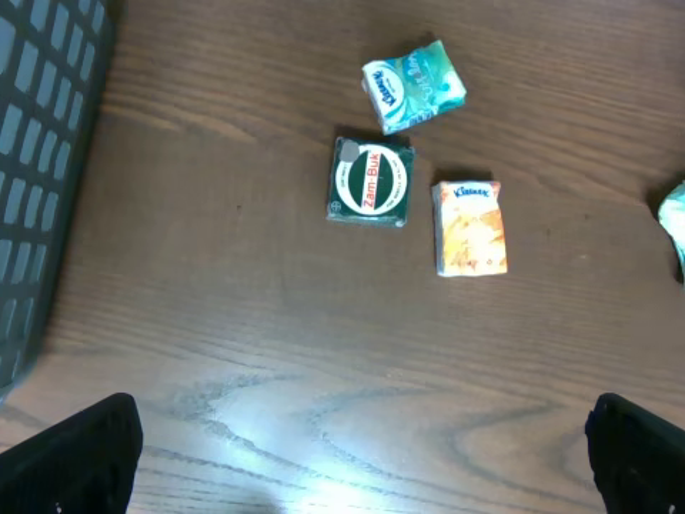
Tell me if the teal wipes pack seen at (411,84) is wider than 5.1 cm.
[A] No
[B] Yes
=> [B] Yes
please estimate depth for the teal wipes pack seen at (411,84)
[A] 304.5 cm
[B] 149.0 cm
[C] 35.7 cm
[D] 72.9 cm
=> [C] 35.7 cm
